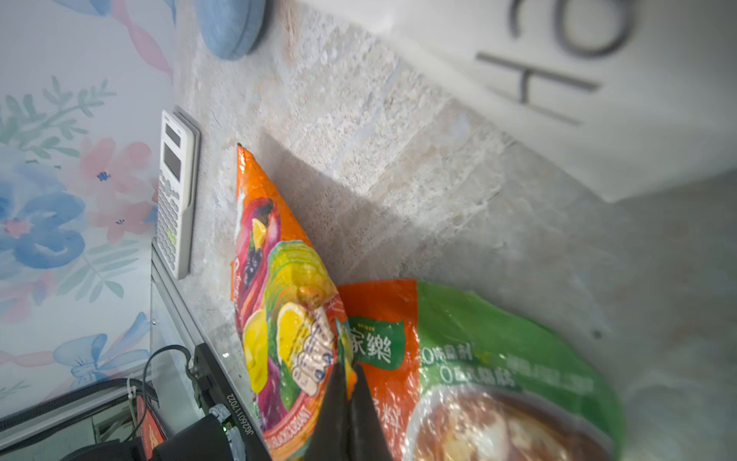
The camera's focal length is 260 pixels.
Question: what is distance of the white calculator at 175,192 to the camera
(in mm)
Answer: 276mm

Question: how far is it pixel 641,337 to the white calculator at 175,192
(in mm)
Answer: 346mm

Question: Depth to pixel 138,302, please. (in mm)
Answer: 453mm

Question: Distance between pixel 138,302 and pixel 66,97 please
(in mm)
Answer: 309mm

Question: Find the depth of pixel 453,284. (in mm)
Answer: 107mm

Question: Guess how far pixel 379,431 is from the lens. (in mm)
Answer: 64mm

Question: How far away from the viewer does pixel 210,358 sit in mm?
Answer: 290mm

